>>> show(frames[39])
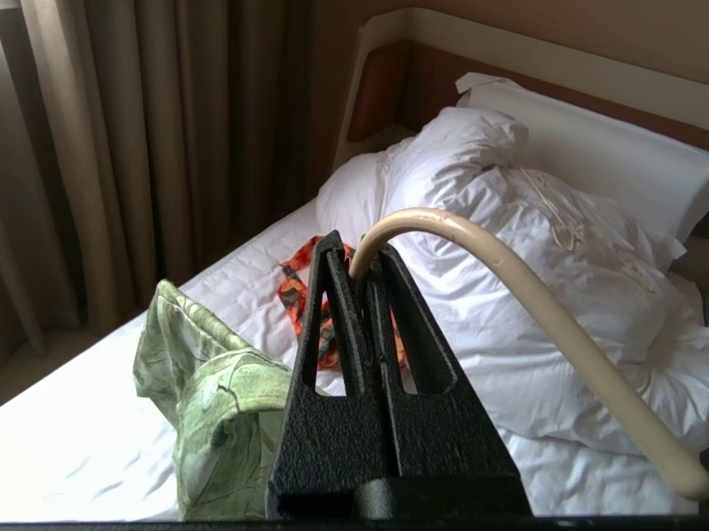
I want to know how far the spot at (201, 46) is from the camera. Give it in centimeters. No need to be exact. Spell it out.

One hundred seventy-one centimetres

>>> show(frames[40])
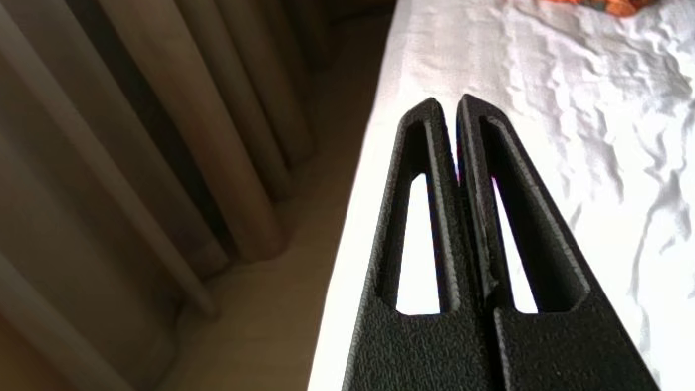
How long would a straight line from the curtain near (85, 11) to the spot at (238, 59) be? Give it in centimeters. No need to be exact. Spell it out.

Forty-three centimetres

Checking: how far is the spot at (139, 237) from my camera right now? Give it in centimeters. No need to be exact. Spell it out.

One hundred nineteen centimetres

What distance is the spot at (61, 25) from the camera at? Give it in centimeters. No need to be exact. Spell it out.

Ninety-six centimetres

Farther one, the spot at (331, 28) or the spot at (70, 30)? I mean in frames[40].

The spot at (331, 28)

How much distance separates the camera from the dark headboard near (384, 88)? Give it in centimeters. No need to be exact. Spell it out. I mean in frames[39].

One hundred sixty centimetres

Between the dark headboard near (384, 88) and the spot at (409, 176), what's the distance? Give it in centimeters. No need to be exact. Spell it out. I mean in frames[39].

Sixty-one centimetres

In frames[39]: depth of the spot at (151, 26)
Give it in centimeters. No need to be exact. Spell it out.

One hundred forty-eight centimetres

